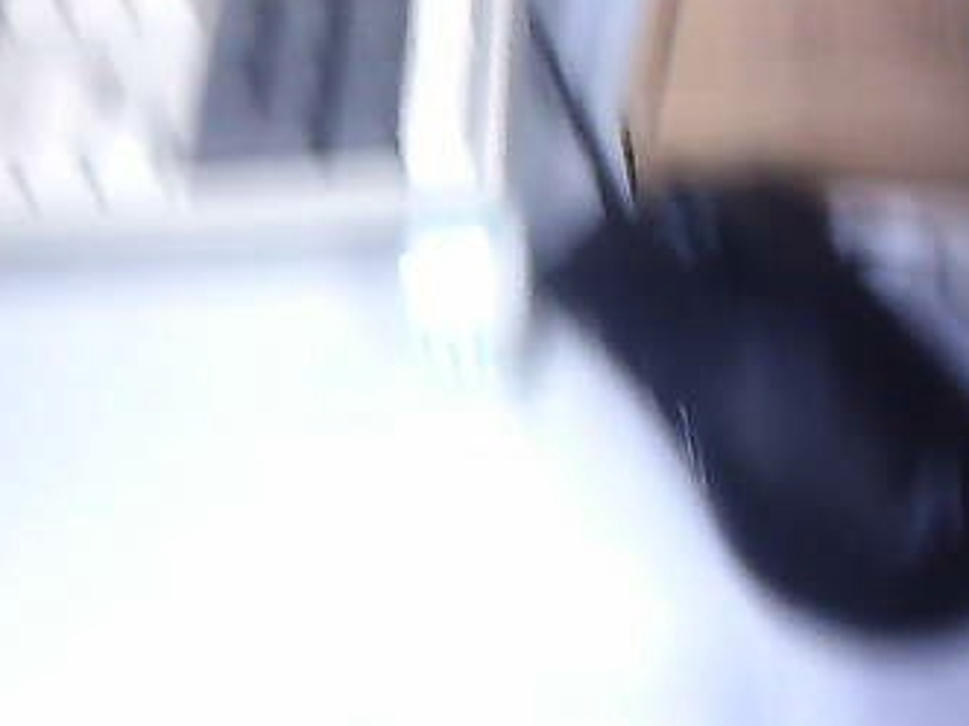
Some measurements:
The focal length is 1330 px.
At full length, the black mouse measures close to 113 mm.
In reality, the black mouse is 55 mm wide.
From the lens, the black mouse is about 266 mm away.
